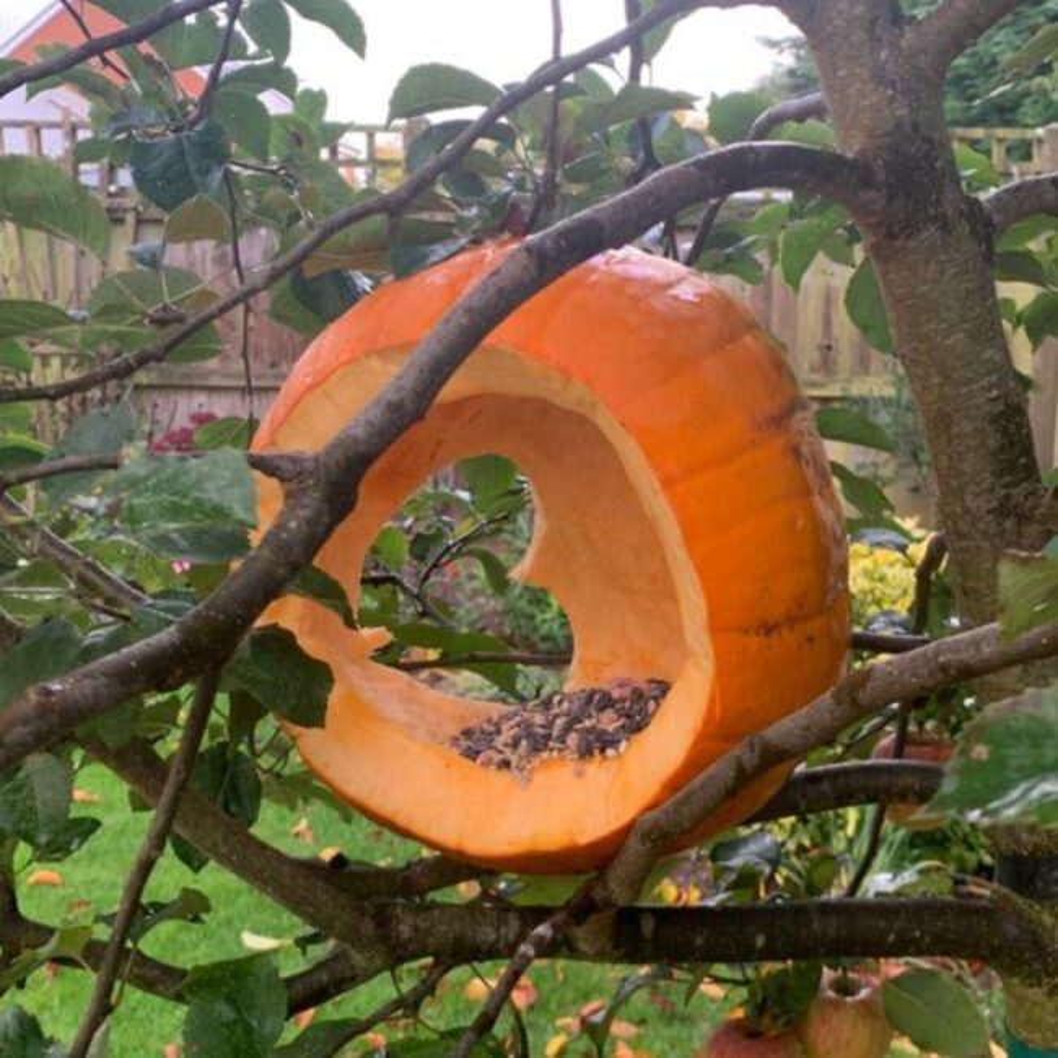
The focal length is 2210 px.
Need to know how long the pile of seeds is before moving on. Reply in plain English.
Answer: The true length of the pile of seeds, not its pixel size, is 0.10 m.
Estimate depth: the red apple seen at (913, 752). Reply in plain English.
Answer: The distance between the camera and the red apple seen at (913, 752) comes out to 1.41 m.
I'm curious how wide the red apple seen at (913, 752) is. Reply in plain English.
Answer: Edge to edge, the red apple seen at (913, 752) spans 0.06 m.
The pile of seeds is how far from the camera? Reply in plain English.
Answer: The pile of seeds is at a depth of 1.05 m.
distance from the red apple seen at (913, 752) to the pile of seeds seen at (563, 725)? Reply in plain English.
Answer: A string stretched from the red apple seen at (913, 752) to the pile of seeds seen at (563, 725) would measure 0.43 m.
